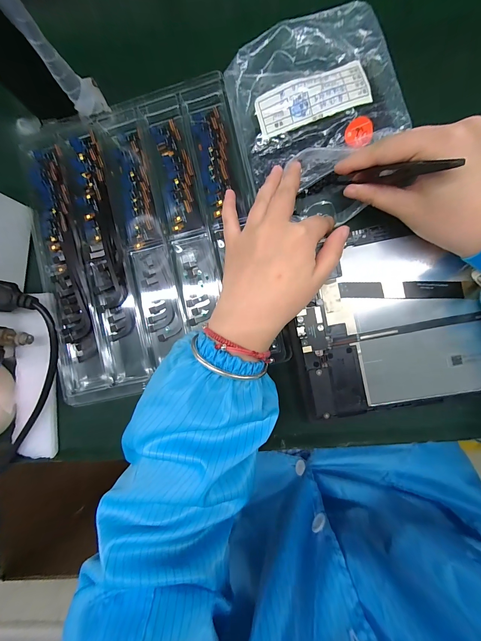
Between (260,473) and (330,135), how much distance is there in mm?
428

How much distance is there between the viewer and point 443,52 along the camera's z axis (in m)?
0.596

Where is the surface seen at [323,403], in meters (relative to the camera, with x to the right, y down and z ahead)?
(0.068, 0.068, 0.216)

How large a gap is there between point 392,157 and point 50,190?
1.000 feet

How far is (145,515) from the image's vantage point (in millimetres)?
201

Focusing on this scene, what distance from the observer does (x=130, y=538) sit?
0.184 metres

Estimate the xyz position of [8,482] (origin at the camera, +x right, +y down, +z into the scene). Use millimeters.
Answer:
(-426, 297, 484)

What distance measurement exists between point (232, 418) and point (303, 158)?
0.232 metres

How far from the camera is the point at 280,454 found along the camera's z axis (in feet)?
1.302

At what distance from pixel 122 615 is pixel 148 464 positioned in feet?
0.281

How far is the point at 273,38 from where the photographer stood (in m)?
0.224

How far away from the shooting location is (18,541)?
0.497m

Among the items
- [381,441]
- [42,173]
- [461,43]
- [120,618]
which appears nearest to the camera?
[120,618]

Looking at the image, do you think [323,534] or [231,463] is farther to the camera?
[323,534]

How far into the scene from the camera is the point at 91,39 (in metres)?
0.275

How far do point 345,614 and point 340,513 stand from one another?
0.308ft

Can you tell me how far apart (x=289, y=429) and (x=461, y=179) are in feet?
0.729

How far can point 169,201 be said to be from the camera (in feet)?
0.843

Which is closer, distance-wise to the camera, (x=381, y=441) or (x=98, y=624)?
(x=98, y=624)

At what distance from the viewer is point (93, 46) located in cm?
27.5

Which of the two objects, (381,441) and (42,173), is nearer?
(381,441)

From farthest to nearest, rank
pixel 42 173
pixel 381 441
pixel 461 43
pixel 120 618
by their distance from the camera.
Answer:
pixel 461 43 → pixel 42 173 → pixel 381 441 → pixel 120 618

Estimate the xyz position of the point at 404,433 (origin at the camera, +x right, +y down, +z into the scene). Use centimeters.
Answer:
(14.6, 10.0, 23.4)
